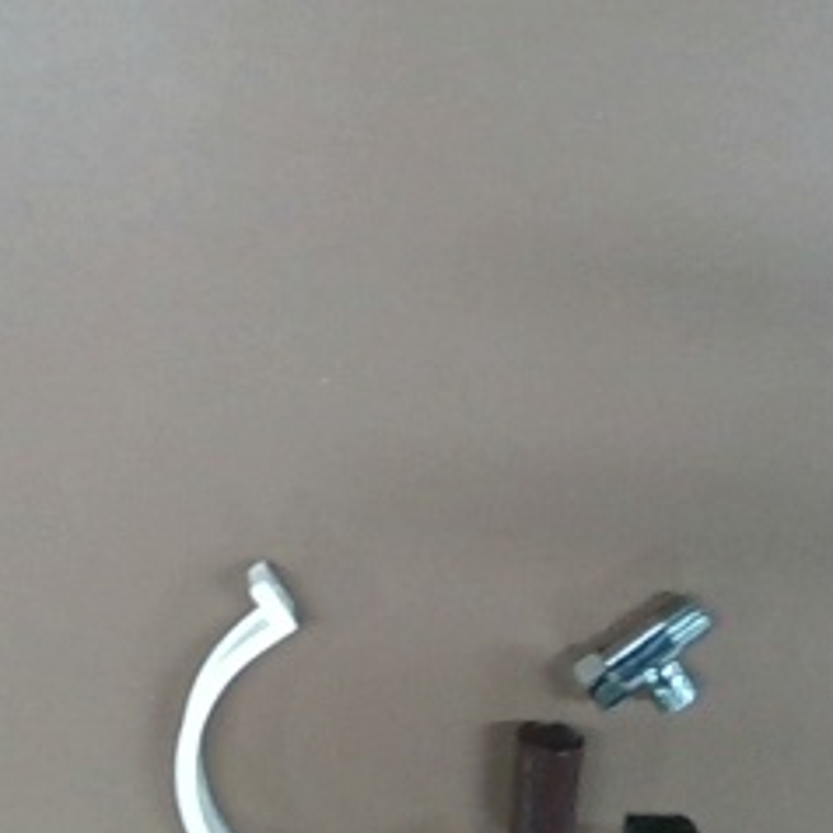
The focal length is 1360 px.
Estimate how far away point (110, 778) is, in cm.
60.3
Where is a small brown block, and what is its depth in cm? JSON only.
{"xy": [537, 796], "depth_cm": 57.6}
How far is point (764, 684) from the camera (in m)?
0.59
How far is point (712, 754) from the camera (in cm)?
59.7
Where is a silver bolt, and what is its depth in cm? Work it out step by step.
Location: (645, 652)
Endpoints: (576, 647), (688, 654)
Apparent size = √((688 - 576)² + (654 - 647)²) = 112 px
True size ≈ 4.7 cm
Depth = focal length · true size / apparent size = 1360 · 4.7 / 112 = 57.1 cm
